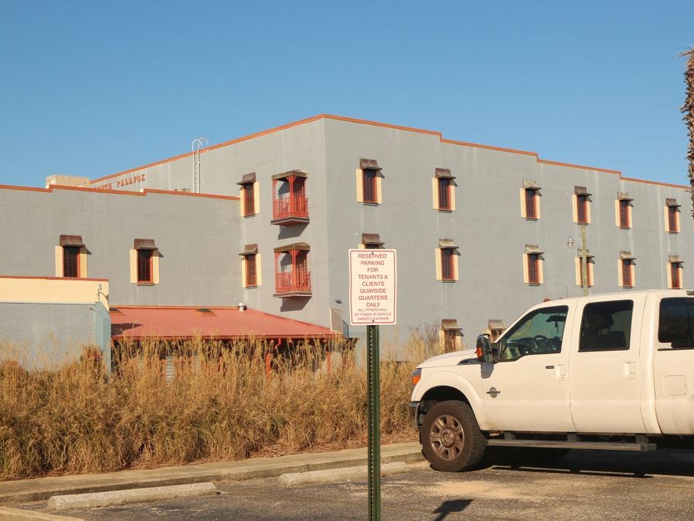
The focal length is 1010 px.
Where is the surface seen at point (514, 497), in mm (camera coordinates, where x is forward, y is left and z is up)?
(11247, -1858, -2631)

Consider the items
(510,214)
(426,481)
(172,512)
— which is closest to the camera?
(172,512)

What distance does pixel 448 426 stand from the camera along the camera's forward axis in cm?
1371

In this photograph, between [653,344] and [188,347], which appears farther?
[188,347]

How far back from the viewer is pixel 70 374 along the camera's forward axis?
14.5 meters

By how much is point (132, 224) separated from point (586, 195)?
82.3ft

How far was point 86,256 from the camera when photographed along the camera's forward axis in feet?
143

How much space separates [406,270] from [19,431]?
113 feet

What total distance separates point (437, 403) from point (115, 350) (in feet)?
17.0

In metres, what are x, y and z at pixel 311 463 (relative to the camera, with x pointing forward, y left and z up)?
(14.03, 0.50, -2.81)

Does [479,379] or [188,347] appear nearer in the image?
[479,379]

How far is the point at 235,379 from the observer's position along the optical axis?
1564 cm

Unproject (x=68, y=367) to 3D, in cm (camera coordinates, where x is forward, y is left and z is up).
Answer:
(1459, 399, -153)

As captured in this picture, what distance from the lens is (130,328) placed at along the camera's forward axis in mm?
39349

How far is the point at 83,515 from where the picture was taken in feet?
35.2

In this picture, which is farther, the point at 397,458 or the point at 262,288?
the point at 262,288

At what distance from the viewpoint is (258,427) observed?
15.3m

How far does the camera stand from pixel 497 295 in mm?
50798

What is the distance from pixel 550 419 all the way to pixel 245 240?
36897 millimetres

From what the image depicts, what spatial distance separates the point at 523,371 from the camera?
1293 centimetres

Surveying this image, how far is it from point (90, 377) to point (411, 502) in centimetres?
554

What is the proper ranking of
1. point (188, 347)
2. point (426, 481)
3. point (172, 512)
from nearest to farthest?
point (172, 512), point (426, 481), point (188, 347)

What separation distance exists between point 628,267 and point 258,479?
47644 millimetres
